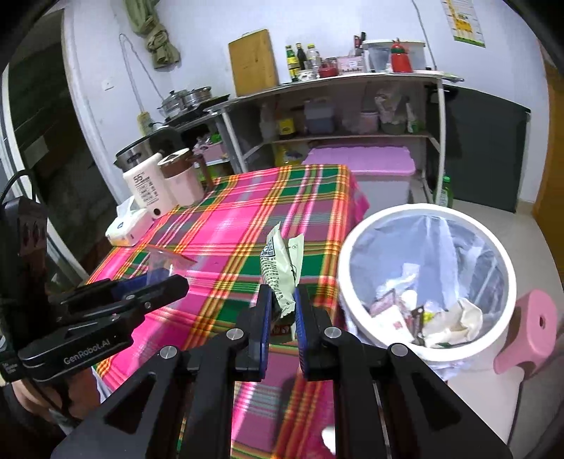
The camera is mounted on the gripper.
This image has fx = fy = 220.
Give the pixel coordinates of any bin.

353,244

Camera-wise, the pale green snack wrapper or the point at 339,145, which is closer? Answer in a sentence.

Weighing the pale green snack wrapper against the point at 339,145 for camera distance, the nearer is the pale green snack wrapper.

